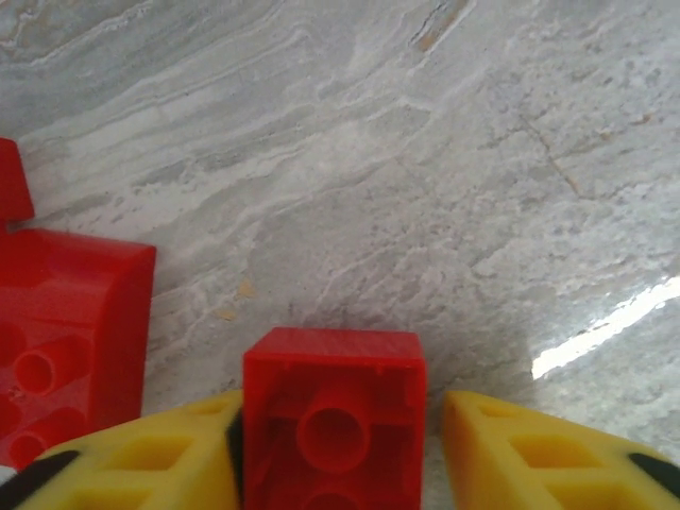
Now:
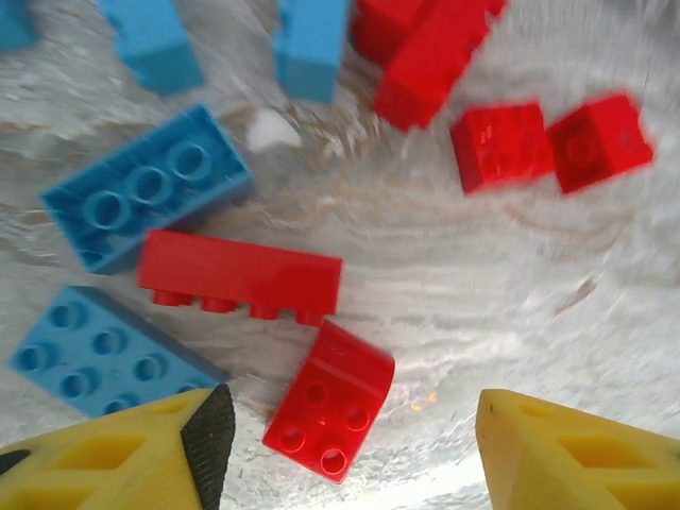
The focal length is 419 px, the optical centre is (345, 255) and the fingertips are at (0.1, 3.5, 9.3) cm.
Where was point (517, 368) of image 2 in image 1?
[379, 183]
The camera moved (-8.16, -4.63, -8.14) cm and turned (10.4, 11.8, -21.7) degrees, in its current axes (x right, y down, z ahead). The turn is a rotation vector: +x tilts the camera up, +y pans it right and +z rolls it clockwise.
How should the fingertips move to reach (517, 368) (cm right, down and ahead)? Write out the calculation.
In image 1: (379, 183)
Lens distortion: small
Corrected for the turn = (379, 183) rotated by (-10.4, -11.8, 21.7) degrees = (304, 259)
Shift in x = 304 - 517 = -213 px
Pixels from centre = 304 - 345 = -41 px
Depth = (focal length * move right - pixels from centre * move ahead) / shift = (419 * (-8.16) - (-41) * (-8.14)) / (-213) = (-3419.04 - 333.74) / (-213) = -3752.78 / (-213) = 17.6 cm
Right of the camera = (x - centre x) * depth / focal length = (517 - 345) * 17.6 / 419 = 7.2 cm
Down from the camera = (y - centre y) * depth / focal length = (368 - 255) * 17.6 / 419 = 4.7 cm
Offset = (right, down, depth) - fingertips = (7.2, 4.7, 17.6) - (0.1, 3.5, 9.3) = (7.1, 1.2, 8.3) cm
Is that point where the fingertips would close? no
